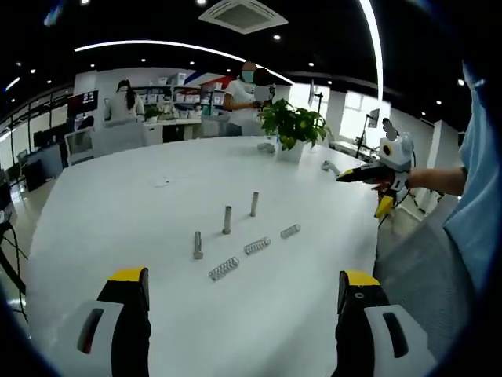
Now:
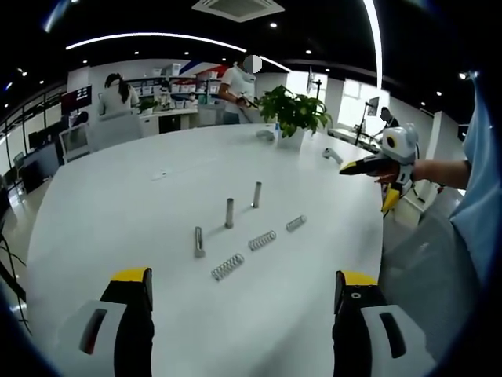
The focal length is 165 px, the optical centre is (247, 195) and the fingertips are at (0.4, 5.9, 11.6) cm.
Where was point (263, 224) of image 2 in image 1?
[259, 231]
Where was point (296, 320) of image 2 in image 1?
[295, 325]
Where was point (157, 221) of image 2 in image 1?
[158, 224]
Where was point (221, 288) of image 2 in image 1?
[218, 289]
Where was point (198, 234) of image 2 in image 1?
[197, 238]
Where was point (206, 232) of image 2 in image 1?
[205, 237]
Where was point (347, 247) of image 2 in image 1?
[342, 254]
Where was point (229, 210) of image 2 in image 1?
[227, 216]
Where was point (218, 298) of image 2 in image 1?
[215, 298]
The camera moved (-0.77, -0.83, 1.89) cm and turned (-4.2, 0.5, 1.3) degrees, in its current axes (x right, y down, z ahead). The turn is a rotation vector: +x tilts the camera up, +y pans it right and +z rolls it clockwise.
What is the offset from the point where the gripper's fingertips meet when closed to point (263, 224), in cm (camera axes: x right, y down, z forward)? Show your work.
Same point in image 1: (259, 231)
Lens distortion: small
Without the rotation = (259, 231) rotated by (4.2, -0.5, -1.3) degrees = (258, 218)
Parallax in y = 218 − 224 = -6 px, too small to triangulate
Depth ≈ 31.7 cm
Right of the camera = (x − centre x) × depth ÷ focal length = (263 − 247) × 31.7 ÷ 165 = 3.1 cm
Down from the camera = (y − centre y) × depth ÷ focal length = (224 − 195) × 31.7 ÷ 165 = 5.6 cm
Offset = (right, down, depth) − fingertips = (3.1, 5.6, 31.7) − (0.4, 5.9, 11.6) = (2.7, -0.3, 20.1) cm
Between the fingers? no
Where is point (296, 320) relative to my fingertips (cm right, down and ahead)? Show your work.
Same point in image 1: (295, 325)
Lens distortion: too large to triangulate
Depth ≈ 16.0 cm
Right of the camera ≈ 6.4 cm
Down from the camera ≈ 16.0 cm
Offset = (right, down, depth) − fingertips = (6.4, 16.0, 16.0) − (0.4, 5.9, 11.6) = (6.0, 10.1, 4.4) cm
Between the fingers? no
